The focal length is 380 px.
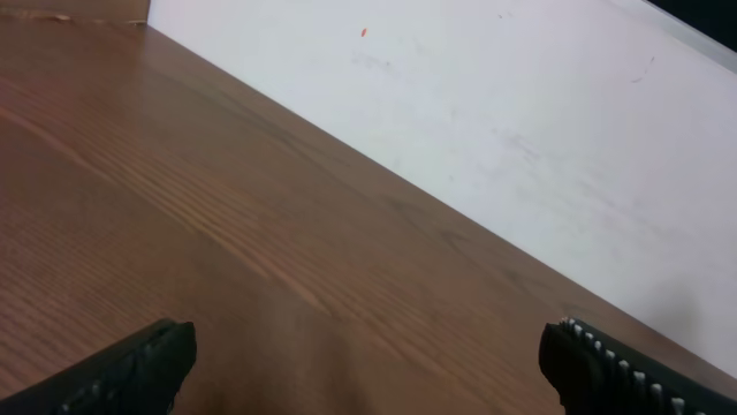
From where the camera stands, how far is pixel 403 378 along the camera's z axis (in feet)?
1.02

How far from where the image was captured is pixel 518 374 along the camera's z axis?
1.253 feet

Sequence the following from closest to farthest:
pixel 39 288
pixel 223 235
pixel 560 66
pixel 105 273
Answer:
pixel 39 288 → pixel 105 273 → pixel 223 235 → pixel 560 66

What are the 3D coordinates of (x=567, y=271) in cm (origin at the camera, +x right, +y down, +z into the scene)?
(33.1, 10.7, 63.0)

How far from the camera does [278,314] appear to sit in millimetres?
303

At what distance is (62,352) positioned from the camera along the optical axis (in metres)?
0.21

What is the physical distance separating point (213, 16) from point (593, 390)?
711 millimetres

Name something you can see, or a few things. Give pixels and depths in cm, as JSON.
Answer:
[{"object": "white wall", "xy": [518, 115], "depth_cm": 55.2}]

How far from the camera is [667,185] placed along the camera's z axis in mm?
537

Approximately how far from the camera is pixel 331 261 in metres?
0.38

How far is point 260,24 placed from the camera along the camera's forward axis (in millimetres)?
597

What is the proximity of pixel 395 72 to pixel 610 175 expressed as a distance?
358 mm

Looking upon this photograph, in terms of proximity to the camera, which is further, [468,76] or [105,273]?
[468,76]

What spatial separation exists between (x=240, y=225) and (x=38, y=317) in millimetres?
167

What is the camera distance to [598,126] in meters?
0.53

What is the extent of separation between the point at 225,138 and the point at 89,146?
15.2cm

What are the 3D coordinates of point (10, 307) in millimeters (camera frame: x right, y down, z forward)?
(-213, 58, 219)
